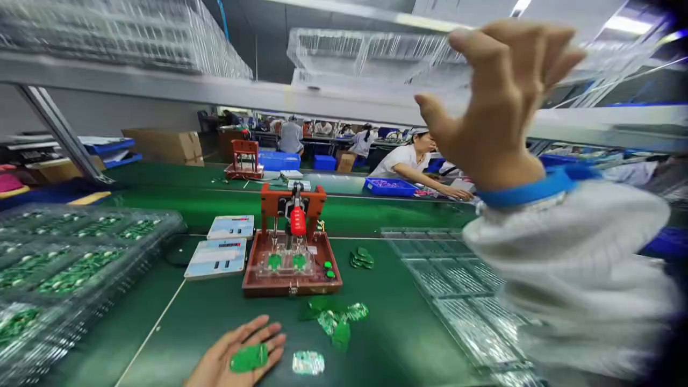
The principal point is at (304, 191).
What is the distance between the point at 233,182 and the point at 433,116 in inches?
49.60

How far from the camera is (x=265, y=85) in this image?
1.022 feet

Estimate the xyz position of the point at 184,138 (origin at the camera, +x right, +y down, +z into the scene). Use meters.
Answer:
(-1.439, -0.845, 2.007)

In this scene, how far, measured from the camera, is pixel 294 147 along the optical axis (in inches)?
142.79

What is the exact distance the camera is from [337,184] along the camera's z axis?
44.65 inches

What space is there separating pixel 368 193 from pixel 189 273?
945 millimetres

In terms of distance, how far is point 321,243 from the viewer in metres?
0.47

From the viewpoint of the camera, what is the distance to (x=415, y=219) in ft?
3.90

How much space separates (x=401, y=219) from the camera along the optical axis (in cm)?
123.2

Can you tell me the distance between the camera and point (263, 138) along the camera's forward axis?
4.26 meters

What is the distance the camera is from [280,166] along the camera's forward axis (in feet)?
6.52

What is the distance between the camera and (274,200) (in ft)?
1.03

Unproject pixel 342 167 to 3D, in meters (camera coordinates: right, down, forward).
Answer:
(0.811, -0.674, 3.570)

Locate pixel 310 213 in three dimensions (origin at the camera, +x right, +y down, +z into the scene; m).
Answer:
(0.011, 0.058, 0.342)

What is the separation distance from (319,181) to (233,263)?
86.3 centimetres
